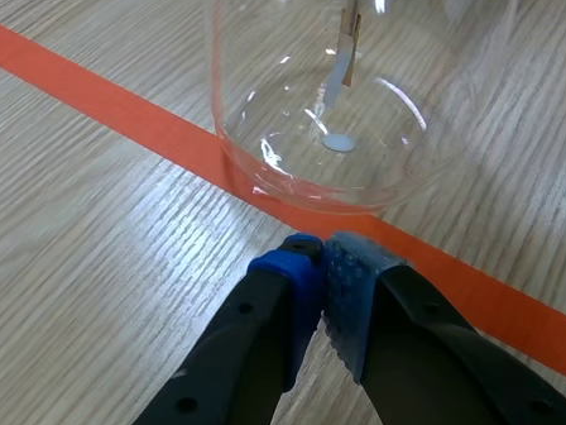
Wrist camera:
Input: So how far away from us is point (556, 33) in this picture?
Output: Looks like 9.5 in.
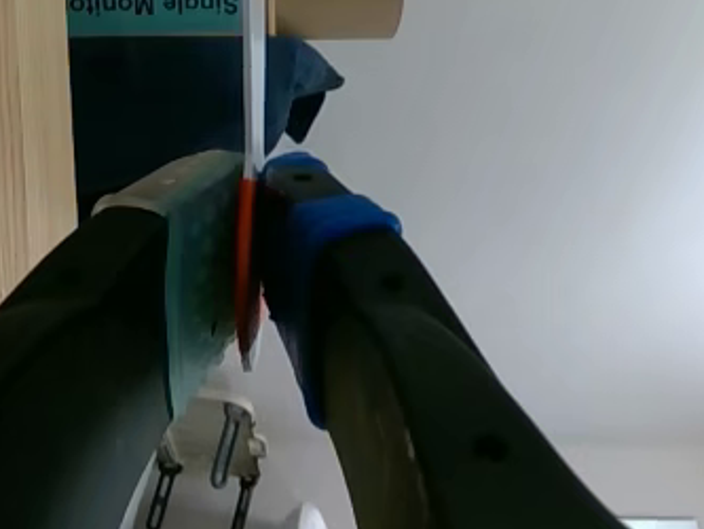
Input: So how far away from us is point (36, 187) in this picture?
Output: Looks like 17.1 in.
